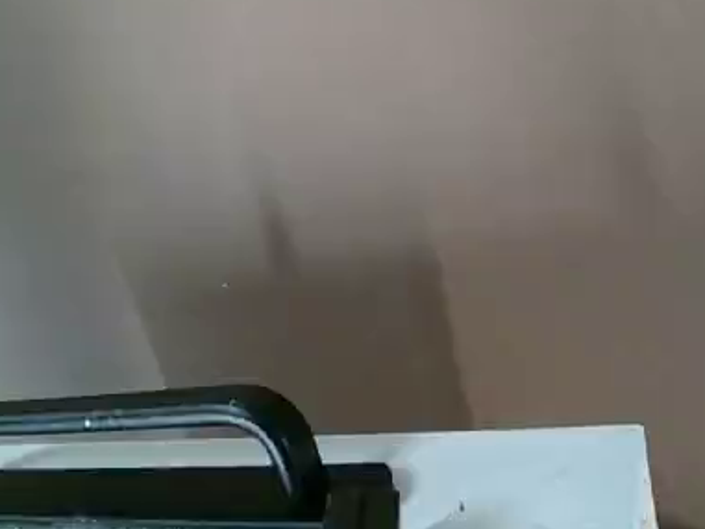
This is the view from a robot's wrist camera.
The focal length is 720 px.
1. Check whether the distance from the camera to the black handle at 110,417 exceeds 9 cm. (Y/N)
Y.
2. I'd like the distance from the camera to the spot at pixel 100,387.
It's 43.9 cm away.
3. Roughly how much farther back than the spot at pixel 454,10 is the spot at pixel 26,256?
14.5 cm behind.
